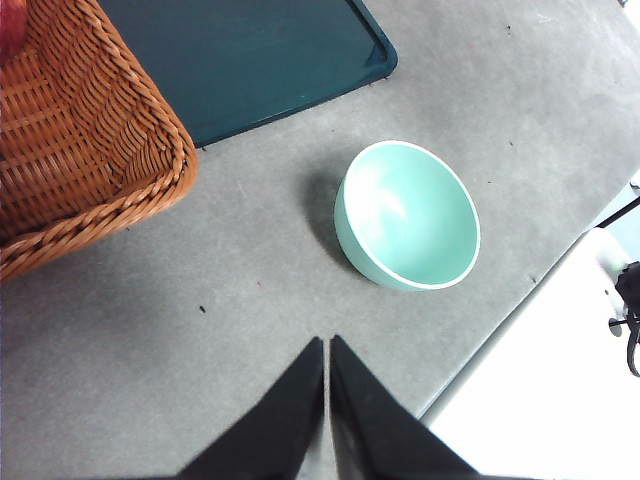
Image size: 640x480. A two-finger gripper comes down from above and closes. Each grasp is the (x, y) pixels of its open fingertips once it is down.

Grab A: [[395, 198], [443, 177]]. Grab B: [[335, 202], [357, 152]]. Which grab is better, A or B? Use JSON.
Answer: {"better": "A", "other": "finger_hits_object"}

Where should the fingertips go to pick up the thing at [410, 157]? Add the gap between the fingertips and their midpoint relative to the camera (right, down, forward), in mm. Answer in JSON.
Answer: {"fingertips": [[359, 137], [378, 194]], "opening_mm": 54, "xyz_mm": [34, -62, 378]}

